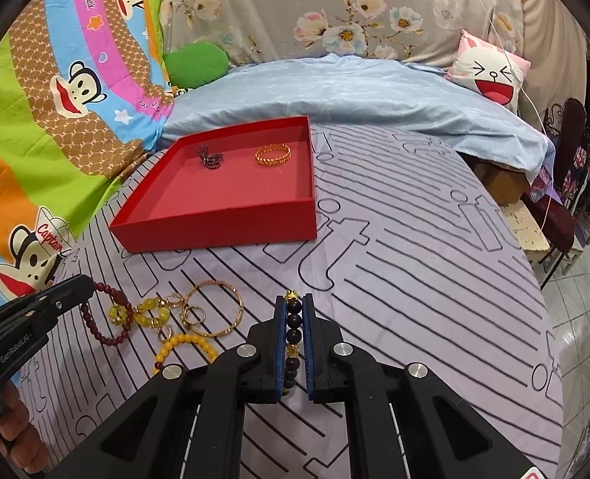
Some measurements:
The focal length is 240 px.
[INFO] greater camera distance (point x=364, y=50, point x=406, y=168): Point x=364, y=50
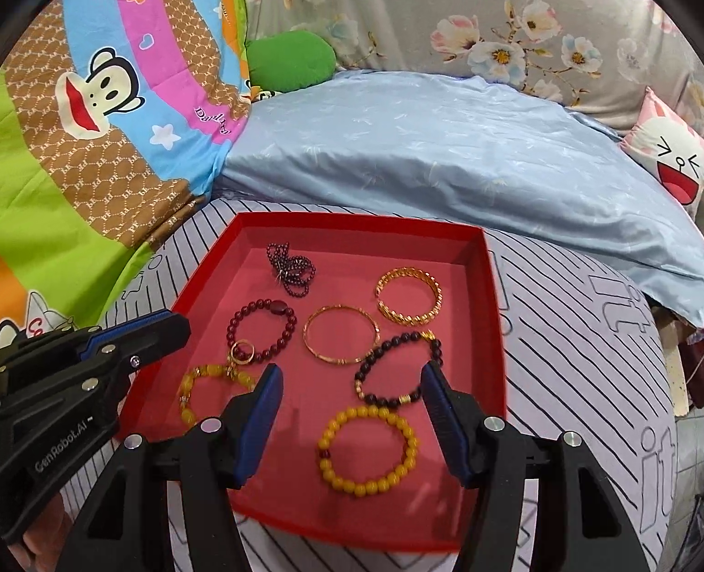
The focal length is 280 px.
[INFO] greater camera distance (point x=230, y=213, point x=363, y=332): Point x=230, y=213
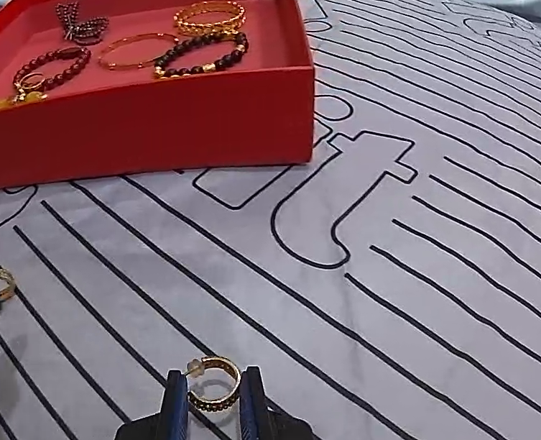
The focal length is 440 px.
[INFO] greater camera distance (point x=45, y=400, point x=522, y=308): Point x=522, y=308
